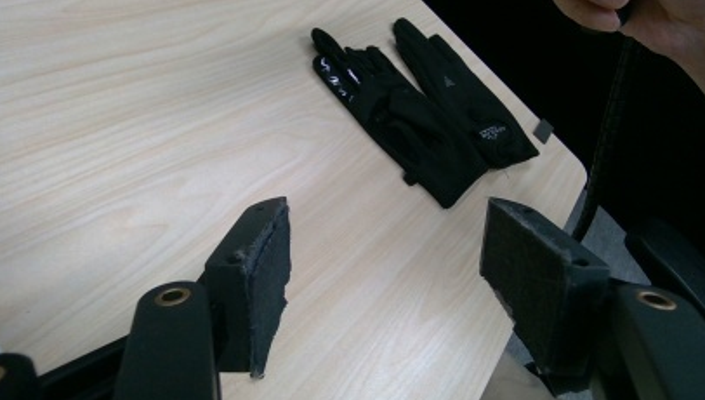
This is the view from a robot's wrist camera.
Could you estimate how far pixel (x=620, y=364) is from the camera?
Close to 6.4 cm.
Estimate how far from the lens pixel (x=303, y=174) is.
The camera is 30.1 cm from pixel (x=303, y=174).
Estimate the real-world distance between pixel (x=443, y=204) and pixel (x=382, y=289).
My estimate is 10.7 cm.
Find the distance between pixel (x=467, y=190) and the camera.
Its depth is about 37.4 cm.
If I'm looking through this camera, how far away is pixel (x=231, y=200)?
Depth: 26.5 cm.
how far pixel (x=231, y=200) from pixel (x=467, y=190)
Close to 22.7 cm.
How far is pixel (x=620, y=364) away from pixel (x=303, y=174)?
Roughly 25.6 cm.
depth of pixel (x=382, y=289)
28.2 cm or so.
